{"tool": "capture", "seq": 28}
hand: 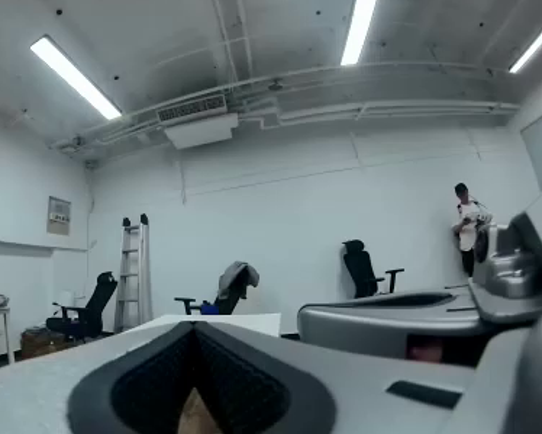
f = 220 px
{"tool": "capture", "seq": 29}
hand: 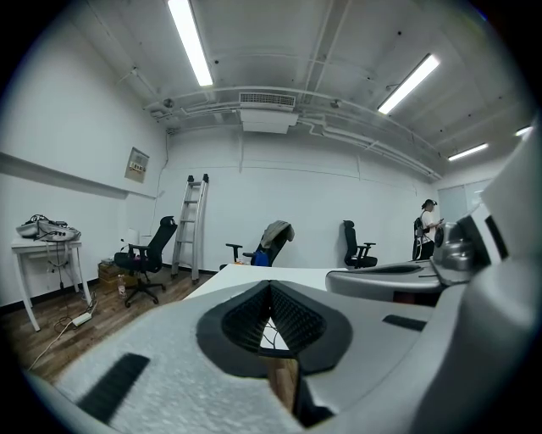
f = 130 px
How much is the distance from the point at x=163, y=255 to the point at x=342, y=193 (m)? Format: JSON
{"result_m": 3.87}
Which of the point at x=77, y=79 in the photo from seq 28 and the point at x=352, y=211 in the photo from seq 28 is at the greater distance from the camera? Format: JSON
{"result": "point at x=352, y=211 in the photo from seq 28"}
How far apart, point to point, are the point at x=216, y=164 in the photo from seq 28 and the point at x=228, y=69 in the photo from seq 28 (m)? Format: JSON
{"result_m": 1.36}
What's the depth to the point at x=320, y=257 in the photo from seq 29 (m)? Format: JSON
{"result_m": 2.38}
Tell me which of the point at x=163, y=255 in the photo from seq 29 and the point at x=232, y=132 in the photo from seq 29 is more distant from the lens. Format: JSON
{"result": "point at x=232, y=132 in the photo from seq 29"}
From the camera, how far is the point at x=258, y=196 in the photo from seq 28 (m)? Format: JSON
{"result_m": 3.12}
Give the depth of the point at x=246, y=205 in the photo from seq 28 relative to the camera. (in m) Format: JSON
{"result_m": 3.09}
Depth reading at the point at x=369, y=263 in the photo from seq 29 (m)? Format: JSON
{"result_m": 1.95}
